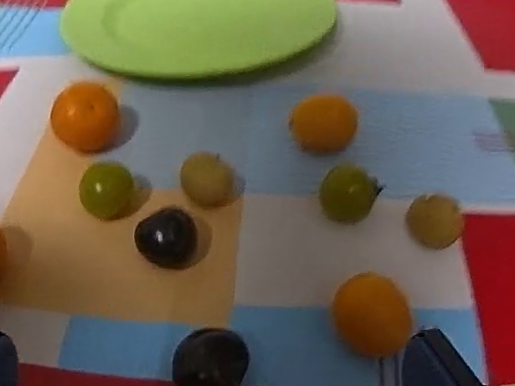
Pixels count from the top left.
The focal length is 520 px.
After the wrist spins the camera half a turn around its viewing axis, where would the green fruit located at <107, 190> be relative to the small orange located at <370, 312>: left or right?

right

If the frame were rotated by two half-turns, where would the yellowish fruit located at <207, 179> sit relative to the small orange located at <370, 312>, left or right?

left

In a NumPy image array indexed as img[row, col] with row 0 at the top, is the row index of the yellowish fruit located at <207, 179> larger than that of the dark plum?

no

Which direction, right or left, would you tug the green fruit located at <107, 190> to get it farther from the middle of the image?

left

